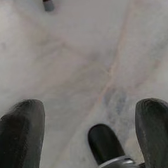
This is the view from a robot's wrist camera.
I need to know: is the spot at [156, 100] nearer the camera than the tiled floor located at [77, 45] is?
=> yes
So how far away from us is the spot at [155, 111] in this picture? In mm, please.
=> ~88 millimetres
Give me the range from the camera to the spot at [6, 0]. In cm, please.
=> ~67 centimetres
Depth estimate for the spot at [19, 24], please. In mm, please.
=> ~664 millimetres
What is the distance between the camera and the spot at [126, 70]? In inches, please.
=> ~25 inches
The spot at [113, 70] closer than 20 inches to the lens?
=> no
